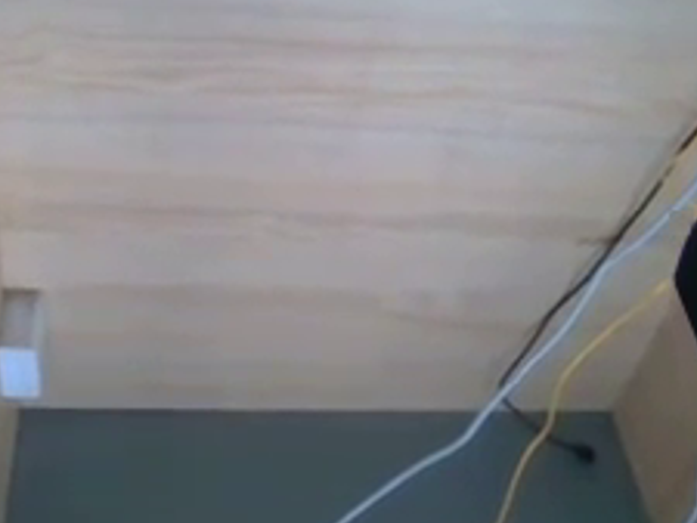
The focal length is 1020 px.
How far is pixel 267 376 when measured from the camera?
1.181 m

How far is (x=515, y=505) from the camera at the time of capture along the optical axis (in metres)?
1.197

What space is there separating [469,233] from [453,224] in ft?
0.079

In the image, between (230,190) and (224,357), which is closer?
(230,190)

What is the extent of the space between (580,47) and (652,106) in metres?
0.105

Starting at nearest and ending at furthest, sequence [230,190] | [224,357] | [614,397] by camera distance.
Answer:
[230,190] < [224,357] < [614,397]

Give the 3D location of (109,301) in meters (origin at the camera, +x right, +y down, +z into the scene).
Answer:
(-0.247, 0.045, 1.057)

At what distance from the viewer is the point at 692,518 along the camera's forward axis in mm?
1145

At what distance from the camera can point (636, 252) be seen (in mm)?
1117

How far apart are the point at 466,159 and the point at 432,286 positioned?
172 mm

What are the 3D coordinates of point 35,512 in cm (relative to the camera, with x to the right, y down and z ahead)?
(-33.5, 27.2, 107.6)

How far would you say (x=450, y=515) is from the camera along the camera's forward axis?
117.3 cm

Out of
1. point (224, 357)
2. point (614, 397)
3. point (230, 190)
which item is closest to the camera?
point (230, 190)

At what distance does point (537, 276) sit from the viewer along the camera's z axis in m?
1.132

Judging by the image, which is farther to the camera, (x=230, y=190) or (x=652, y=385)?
(x=652, y=385)

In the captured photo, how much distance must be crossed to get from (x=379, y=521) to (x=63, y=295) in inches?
16.74

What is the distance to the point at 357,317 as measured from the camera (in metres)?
1.133

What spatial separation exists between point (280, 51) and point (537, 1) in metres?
0.215

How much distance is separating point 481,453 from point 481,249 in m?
0.276

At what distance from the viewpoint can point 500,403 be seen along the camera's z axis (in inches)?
49.91

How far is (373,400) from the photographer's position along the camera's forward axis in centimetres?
124.4

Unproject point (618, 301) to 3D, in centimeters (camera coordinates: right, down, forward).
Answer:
(28.6, 4.8, 116.5)

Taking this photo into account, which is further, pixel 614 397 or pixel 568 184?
pixel 614 397
